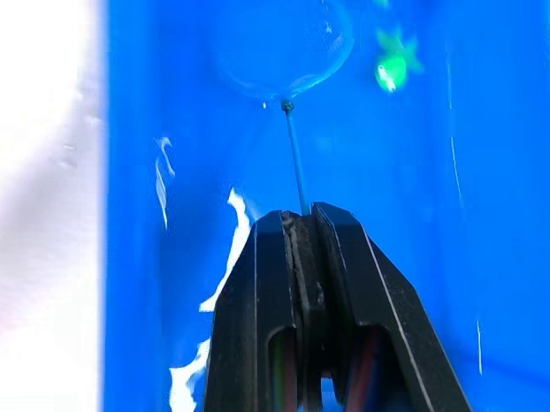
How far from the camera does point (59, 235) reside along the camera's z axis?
0.141m

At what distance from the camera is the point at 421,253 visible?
0.579 ft

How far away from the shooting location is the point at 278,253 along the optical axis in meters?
0.067

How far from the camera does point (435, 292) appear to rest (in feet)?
0.573

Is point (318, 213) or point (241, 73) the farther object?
point (241, 73)

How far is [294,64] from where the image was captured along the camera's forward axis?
0.152 metres

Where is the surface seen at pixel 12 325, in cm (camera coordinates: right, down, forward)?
(-10.1, 4.6, 13.1)

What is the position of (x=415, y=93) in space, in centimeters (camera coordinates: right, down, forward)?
(7.5, -6.0, 18.3)

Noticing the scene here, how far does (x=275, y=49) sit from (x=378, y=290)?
125 millimetres

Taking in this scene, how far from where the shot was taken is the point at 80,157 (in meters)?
0.147

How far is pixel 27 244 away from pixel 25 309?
2.5 cm

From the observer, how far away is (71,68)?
149 mm

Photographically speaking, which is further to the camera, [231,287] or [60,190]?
[60,190]

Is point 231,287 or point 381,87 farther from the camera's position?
point 381,87

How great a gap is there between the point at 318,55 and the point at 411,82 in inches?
2.39

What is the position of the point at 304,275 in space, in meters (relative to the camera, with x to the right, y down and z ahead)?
(0.006, 0.013, 0.066)

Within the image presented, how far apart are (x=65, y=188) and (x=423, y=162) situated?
17.1cm

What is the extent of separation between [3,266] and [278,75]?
13.5 centimetres

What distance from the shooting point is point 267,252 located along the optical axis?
67 millimetres

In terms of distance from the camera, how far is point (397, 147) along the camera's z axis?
179mm

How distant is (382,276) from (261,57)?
0.393 feet
